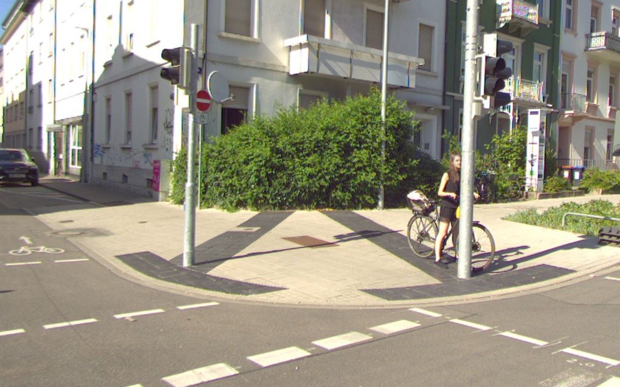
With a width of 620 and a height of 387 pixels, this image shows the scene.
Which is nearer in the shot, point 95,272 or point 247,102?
point 95,272

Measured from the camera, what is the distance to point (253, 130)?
1540 cm

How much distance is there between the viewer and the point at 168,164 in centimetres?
1788

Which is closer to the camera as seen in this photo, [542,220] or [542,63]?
[542,220]

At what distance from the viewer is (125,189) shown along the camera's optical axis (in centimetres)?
2256

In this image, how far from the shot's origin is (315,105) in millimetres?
17235

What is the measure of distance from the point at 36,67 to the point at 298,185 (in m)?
34.4

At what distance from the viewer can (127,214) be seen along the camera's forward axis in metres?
15.0

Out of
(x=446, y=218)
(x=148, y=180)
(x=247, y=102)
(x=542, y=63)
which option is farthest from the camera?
(x=542, y=63)

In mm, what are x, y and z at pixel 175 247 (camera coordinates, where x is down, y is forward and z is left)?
(903, 10068, 2335)

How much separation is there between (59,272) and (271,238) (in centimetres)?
388

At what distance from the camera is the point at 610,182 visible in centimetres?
2529

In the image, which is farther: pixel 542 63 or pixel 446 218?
pixel 542 63

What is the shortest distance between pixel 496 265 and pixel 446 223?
980 mm

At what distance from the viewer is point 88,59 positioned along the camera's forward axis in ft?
92.9

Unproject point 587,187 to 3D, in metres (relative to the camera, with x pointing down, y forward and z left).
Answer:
(-0.24, 24.54, -12.50)

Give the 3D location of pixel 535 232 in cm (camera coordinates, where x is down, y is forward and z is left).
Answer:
(80, 1159, -475)

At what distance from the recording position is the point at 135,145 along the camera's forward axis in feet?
71.5

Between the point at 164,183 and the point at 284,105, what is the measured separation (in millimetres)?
4810

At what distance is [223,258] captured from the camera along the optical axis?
8.93m

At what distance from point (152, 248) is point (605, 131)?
108 feet

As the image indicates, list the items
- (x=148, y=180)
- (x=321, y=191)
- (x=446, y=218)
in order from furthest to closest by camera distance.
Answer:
1. (x=148, y=180)
2. (x=321, y=191)
3. (x=446, y=218)

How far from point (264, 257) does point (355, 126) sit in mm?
7178
